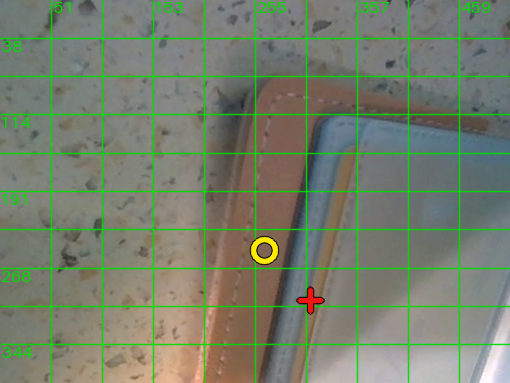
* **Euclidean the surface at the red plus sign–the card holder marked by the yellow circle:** 1.4 centimetres.
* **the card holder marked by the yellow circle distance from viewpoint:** 8.9 centimetres.
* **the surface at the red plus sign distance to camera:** 9.4 centimetres.
